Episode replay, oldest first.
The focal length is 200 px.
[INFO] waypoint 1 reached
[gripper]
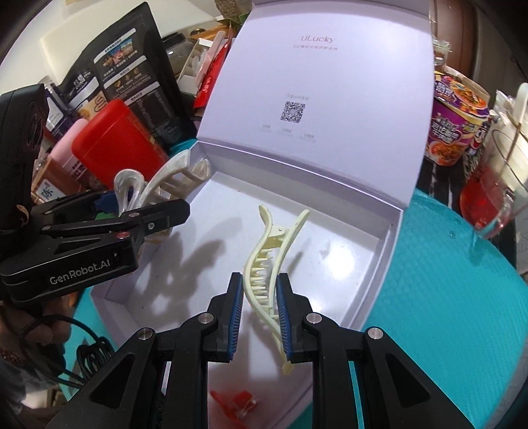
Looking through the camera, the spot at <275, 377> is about 13.8 centimetres away.
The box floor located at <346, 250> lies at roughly 17.5 centimetres from the camera.
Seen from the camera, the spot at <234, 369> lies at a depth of 14.9 centimetres.
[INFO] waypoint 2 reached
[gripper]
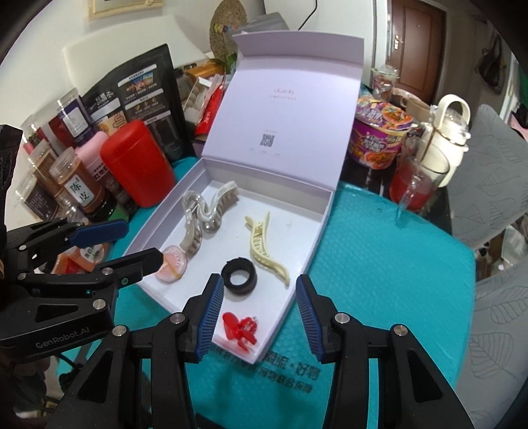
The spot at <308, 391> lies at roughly 17.2 centimetres from the camera.
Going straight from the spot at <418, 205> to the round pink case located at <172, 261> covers 40.2 centimetres.
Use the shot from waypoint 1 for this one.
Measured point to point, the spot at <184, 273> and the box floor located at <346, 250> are 16.7 centimetres apart.
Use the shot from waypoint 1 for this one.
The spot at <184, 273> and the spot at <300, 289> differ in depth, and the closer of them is the spot at <300, 289>.
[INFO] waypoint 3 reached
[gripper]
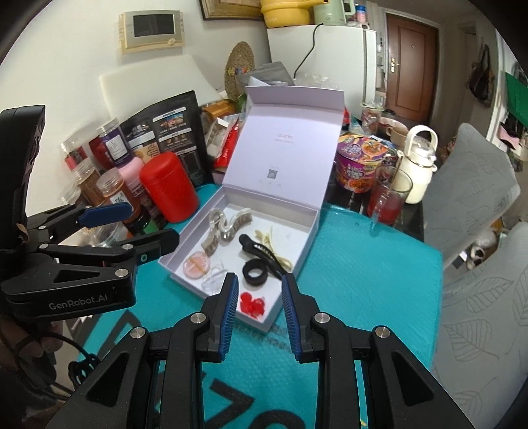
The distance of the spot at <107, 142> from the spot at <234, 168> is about 31.5 centimetres.
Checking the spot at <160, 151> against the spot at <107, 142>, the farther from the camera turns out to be the spot at <160, 151>.
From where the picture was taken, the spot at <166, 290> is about 36.1 centimetres away.
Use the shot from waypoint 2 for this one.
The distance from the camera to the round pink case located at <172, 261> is 27.3 centimetres.
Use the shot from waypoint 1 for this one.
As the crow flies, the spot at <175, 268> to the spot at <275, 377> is 15.4 centimetres.
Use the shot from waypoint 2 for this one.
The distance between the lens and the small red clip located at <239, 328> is 19.9 centimetres.
